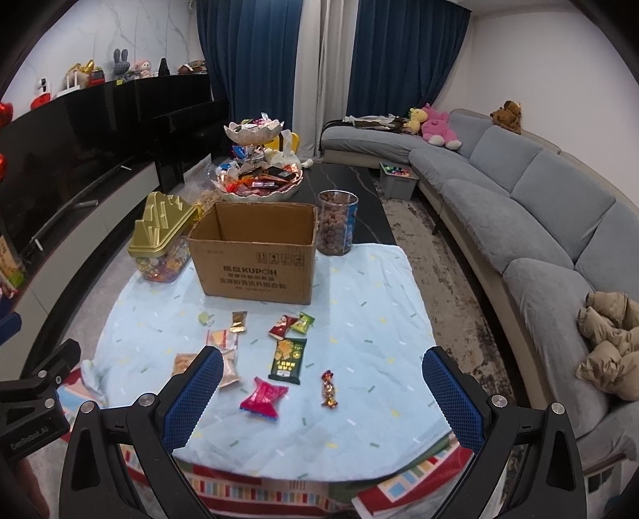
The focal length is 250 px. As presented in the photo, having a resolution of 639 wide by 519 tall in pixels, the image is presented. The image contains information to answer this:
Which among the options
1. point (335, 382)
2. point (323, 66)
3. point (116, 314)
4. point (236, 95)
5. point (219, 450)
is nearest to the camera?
point (219, 450)

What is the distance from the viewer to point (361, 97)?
7.072 feet

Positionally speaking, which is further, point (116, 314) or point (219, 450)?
point (116, 314)

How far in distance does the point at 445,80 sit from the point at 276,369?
320.3 centimetres

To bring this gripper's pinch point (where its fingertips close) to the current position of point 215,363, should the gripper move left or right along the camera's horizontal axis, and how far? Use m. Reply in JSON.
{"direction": "left", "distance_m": 0.051}

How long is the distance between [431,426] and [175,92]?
2734 millimetres

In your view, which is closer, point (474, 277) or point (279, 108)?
point (474, 277)

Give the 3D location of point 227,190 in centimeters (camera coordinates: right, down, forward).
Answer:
(-28.2, -24.9, 65.8)

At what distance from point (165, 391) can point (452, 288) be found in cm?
128.6

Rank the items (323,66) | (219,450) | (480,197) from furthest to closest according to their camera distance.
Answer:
(323,66)
(480,197)
(219,450)

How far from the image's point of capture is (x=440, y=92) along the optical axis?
6.660 feet

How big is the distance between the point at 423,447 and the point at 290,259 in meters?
0.373

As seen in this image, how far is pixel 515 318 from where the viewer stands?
0.706 metres

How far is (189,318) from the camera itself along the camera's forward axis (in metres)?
0.445

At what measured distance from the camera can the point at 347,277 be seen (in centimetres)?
56.3

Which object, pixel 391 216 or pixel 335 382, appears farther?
pixel 391 216

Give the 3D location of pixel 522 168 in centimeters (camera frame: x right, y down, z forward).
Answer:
(137.9, -73.8, 117.1)

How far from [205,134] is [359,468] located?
234.3cm

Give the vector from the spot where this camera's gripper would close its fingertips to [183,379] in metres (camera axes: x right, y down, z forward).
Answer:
(-0.056, 0.004, -0.050)

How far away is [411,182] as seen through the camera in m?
1.702

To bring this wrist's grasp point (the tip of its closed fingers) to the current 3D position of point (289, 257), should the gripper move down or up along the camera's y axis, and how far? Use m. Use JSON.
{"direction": "up", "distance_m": 0.066}

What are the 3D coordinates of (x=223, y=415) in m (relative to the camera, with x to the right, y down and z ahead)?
(-0.156, 0.219, 0.317)

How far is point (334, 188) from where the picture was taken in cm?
94.1

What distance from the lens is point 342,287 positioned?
539 mm

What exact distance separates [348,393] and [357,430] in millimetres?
66

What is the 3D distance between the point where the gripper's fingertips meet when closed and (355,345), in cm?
32.2

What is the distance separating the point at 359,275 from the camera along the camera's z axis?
57.1 centimetres
